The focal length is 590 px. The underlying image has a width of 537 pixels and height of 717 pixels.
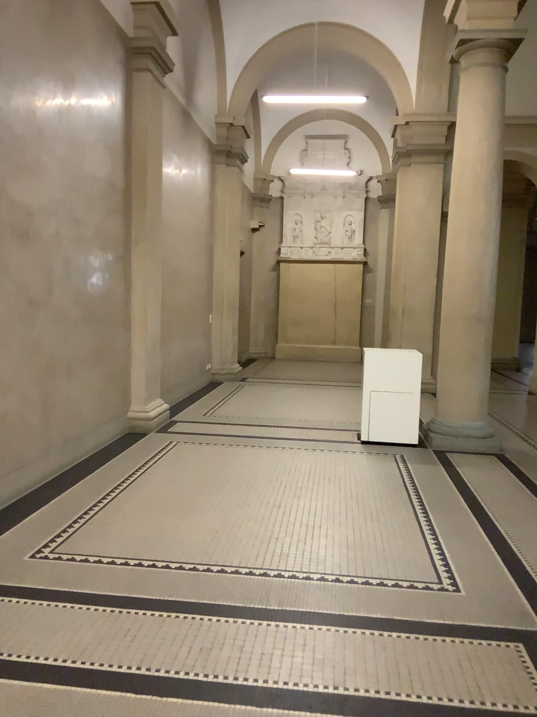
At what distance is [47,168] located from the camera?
4.50m

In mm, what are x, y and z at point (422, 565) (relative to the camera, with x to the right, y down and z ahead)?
(876, 1200, 3402)

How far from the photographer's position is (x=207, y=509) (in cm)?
418

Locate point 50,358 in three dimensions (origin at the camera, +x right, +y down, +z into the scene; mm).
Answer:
(-1756, 17, 4746)

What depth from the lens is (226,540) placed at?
366 cm

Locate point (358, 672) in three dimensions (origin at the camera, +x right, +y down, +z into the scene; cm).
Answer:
(36, 128, 240)

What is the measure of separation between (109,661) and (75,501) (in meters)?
2.01

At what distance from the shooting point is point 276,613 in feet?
9.32

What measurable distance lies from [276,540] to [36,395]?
7.31ft

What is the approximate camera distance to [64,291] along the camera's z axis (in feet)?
16.0

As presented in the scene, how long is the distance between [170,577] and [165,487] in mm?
1482

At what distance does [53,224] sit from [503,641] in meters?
4.10

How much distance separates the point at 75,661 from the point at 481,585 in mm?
2079

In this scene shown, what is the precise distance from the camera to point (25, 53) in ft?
13.5

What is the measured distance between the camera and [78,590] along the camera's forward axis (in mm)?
3010

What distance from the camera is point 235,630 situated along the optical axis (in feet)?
8.81

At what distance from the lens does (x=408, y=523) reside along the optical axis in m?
4.02
